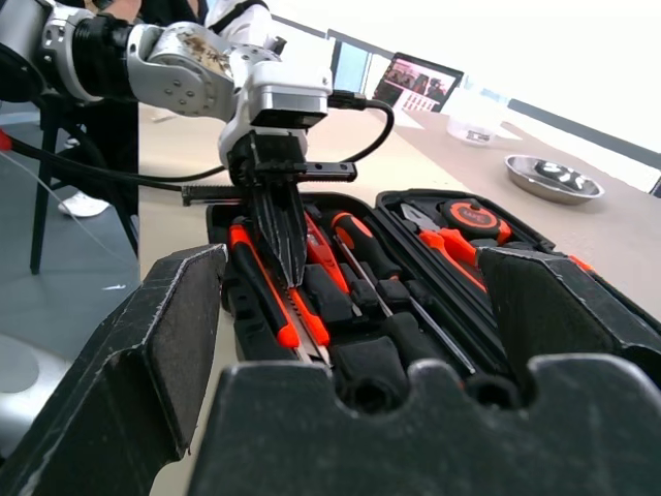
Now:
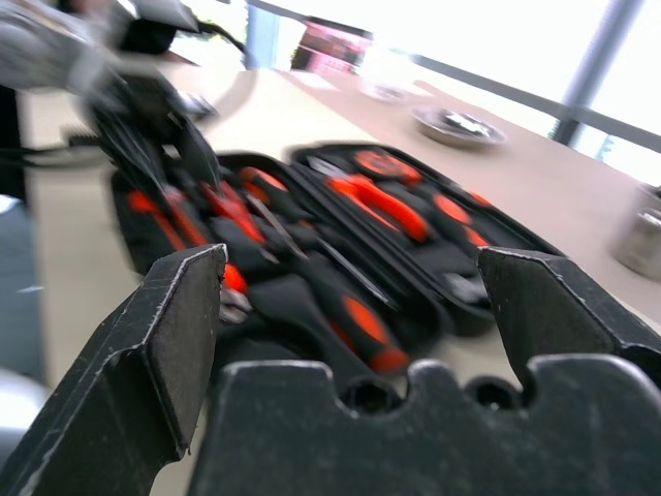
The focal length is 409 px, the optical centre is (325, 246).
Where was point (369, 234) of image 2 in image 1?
[461, 296]
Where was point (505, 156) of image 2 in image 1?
[603, 213]
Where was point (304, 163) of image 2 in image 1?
[396, 211]
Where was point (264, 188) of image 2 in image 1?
[356, 235]
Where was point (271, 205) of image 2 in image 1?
[362, 254]
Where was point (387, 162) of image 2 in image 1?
[480, 215]
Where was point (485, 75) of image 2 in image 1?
[582, 123]
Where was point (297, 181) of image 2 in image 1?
[388, 229]
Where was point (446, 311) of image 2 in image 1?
hidden
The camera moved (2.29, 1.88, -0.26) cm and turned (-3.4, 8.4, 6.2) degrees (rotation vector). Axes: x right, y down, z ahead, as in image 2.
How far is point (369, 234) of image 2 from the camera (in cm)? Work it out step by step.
Match in image 1: (461, 296)
Lens distortion: small
Corrected for the turn = (461, 296) rotated by (3.4, -8.4, -6.2) degrees = (400, 259)
Shift in x = 400 - 369 = 31 px
Pixels from centre = 400 - 325 = 75 px
Depth = (focal length × move right - pixels from centre × move ahead) / shift = (409 × 2.29 - 75 × (-0.26)) / 31 = (936.61 - (-19.5)) / 31 = 956.11 / 31 = 30.8 cm
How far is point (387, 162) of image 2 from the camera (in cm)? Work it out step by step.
Match in image 1: (480, 215)
Lens distortion: small
Corrected for the turn = (480, 215) rotated by (3.4, -8.4, -6.2) degrees = (410, 179)
Shift in x = 410 - 387 = 23 px
Pixels from centre = 410 - 325 = 85 px
Depth = (focal length × move right - pixels from centre × move ahead) / shift = (409 × 2.29 - 85 × (-0.26)) / 23 = (936.61 - (-22.1)) / 23 = 958.71 / 23 = 41.7 cm
